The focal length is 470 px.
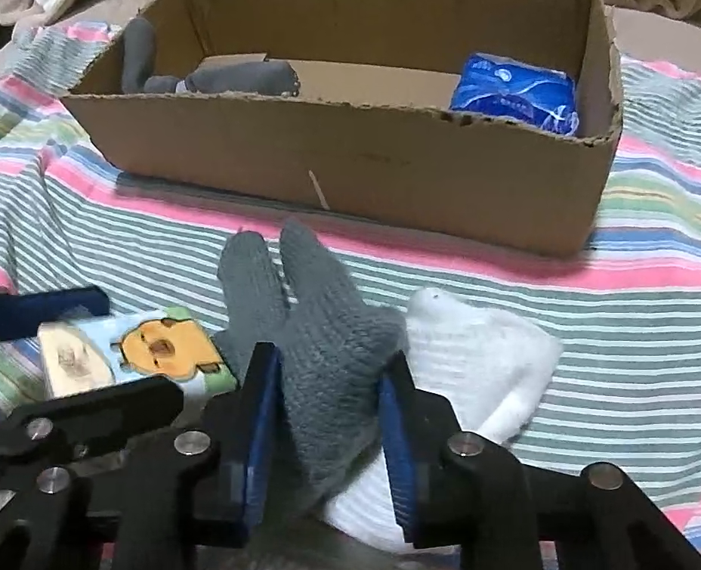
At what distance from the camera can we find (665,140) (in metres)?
0.207

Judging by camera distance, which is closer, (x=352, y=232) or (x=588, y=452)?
(x=588, y=452)

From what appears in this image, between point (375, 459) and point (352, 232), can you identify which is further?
point (352, 232)

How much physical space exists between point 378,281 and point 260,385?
9.3 centimetres

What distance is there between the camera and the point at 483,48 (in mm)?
221

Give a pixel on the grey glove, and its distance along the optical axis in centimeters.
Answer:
(310, 344), 11.9 centimeters

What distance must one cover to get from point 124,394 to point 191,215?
4.96 inches

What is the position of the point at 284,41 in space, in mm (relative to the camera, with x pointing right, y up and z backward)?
(-41, 153, -263)

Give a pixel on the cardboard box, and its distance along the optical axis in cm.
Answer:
(370, 161), 16.5 cm

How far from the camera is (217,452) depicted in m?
0.080

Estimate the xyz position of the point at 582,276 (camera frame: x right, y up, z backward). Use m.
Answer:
(0.092, 0.002, -0.170)

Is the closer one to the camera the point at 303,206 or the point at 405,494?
the point at 405,494

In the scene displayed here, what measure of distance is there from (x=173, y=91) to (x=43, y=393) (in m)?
0.179

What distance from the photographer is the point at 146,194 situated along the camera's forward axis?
9.50 inches

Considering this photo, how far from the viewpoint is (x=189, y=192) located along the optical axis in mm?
234

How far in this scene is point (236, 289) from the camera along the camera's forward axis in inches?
6.97

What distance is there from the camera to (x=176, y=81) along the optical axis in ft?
0.738

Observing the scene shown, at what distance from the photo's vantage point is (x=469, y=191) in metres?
0.161

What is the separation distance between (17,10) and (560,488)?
93.9cm
